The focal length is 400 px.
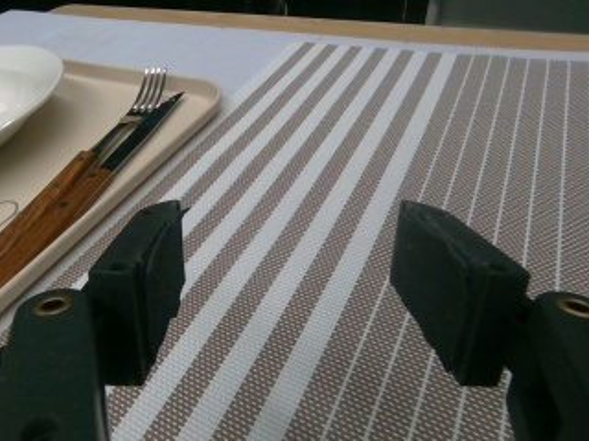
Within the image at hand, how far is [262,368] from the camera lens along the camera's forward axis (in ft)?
0.51

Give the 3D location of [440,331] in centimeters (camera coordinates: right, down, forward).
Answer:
(3.0, 2.3, 8.6)

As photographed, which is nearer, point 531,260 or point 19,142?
point 531,260

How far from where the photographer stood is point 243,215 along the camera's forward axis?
0.22m

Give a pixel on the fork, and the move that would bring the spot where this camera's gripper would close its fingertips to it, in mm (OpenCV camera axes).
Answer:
(135, 105), offset (-124, -98, 193)

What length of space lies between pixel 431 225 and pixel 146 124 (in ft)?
0.80

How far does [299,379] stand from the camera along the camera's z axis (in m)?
0.15

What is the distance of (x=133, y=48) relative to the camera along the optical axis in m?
0.41

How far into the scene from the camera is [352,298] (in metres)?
0.18

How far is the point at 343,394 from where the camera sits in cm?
14.8

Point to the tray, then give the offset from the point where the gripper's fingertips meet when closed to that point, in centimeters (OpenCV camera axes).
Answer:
(181, 111), offset (-8.5, -9.0, 18.5)

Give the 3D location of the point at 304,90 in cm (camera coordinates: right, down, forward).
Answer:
(0.7, -10.1, 31.3)

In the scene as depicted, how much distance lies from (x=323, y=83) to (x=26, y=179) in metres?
0.23

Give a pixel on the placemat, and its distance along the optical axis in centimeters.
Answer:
[383,184], 22.9 centimeters

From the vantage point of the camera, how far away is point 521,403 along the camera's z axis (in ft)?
0.24

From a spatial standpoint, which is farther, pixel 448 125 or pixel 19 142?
pixel 19 142

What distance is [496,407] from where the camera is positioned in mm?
144

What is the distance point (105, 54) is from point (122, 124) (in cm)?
18.2

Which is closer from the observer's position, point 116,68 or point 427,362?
point 427,362

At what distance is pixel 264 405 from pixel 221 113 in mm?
218
